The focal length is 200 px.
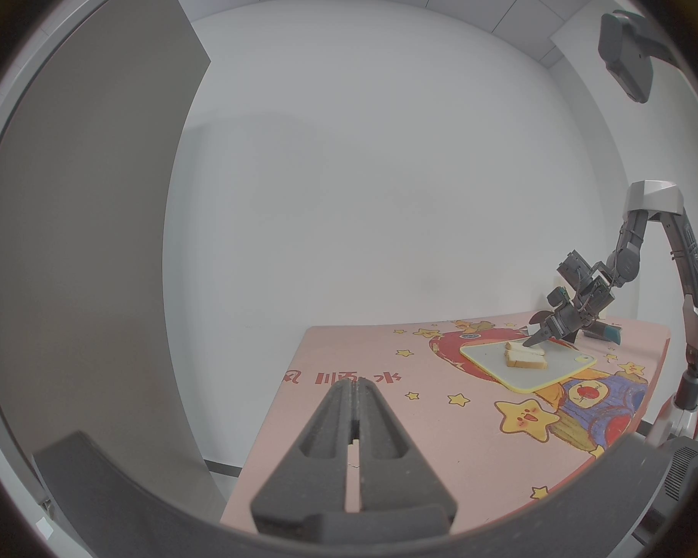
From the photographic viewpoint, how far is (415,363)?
0.350 m

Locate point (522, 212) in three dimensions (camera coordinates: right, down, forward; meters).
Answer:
(0.765, -0.296, 0.682)

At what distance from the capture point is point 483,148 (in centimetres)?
65.0

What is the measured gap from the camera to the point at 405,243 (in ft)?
2.102

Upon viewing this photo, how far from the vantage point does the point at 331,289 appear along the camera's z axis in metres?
0.625

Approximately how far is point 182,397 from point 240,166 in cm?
93.2

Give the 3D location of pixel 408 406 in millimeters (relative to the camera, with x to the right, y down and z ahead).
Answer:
(78, 165, 224)

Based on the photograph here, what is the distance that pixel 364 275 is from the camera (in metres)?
0.632

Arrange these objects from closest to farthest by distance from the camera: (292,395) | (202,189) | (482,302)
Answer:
(292,395) < (202,189) < (482,302)

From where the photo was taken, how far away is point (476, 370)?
0.296 metres

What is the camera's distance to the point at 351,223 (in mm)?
625

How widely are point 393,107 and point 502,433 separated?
0.955 m

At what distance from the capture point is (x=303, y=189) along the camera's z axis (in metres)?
0.608

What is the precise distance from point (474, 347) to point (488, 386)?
16.7 cm

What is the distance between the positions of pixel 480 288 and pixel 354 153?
0.666 meters

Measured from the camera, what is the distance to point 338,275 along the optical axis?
0.626 m

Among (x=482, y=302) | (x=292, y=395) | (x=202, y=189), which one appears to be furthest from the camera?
(x=482, y=302)

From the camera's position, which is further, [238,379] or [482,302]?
[482,302]

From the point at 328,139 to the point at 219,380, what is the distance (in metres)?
0.954

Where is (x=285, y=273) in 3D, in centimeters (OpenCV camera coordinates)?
(-20.1, -1.8, 61.2)

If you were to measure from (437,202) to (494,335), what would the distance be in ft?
1.545

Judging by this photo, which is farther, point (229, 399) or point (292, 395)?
point (229, 399)

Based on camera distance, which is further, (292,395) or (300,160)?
(300,160)
